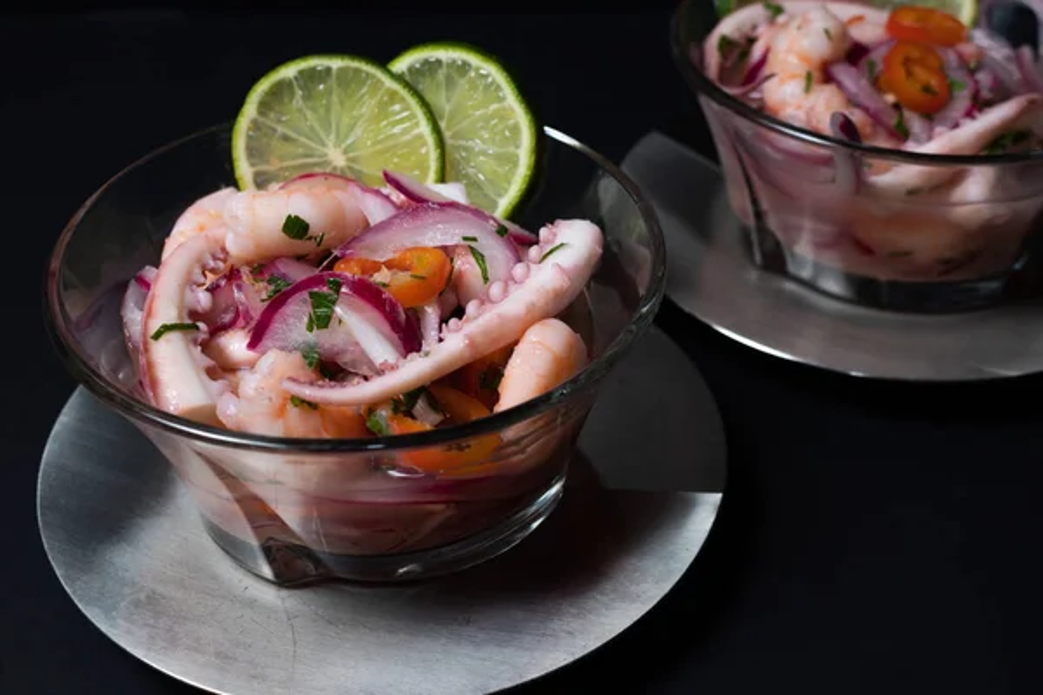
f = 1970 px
approx. length of the clear glass bowl rim at column 378, row 442 (centimeters) = 12.1
the clear glass bowl rim at column 378, row 442 depth value (centimeters) = 38.2
depth of the lime slice at column 334, row 124 (centimeters) = 49.2
true length of the lime slice at column 334, row 124 (centimeters) = 5.0
the glass bowl at column 355, row 480 width, estimated (centimeters) = 11.3
